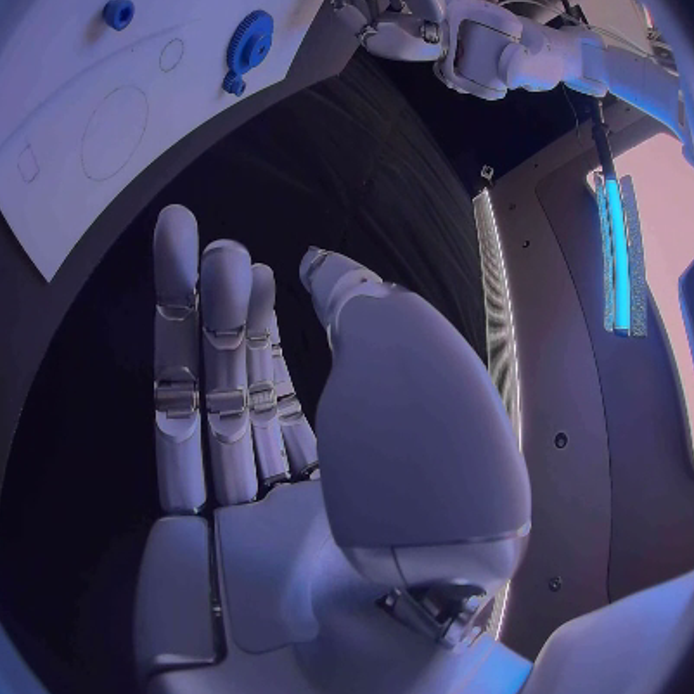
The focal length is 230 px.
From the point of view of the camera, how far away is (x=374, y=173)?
40.91 inches

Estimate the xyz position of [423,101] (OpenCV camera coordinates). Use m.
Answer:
(0.895, -2.201, 2.001)

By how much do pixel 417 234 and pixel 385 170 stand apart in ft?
1.097

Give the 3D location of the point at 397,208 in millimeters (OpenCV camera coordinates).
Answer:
(263, -567, 1107)

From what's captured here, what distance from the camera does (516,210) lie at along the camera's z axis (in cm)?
186.1

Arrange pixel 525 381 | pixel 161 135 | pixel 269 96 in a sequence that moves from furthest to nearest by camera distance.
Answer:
pixel 525 381, pixel 269 96, pixel 161 135

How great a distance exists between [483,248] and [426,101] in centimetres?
150.0

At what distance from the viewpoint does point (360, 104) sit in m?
1.164

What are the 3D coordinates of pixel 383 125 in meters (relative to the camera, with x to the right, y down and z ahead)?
(0.261, -1.186, 1.292)

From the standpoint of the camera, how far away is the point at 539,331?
4.247 ft

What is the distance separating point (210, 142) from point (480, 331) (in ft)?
5.628

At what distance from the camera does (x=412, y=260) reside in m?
1.085

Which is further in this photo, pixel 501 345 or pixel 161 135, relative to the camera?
pixel 501 345

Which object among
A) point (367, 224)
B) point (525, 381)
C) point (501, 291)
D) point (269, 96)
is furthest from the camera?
point (501, 291)

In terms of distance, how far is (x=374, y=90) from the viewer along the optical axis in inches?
55.34

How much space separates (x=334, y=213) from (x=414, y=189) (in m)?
0.829

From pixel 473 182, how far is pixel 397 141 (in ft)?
5.768

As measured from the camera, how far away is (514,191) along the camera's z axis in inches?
77.34

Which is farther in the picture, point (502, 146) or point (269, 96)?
point (502, 146)

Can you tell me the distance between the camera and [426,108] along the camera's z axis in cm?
204.5

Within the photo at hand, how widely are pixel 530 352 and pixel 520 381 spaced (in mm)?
182

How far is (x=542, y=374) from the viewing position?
117.3 cm
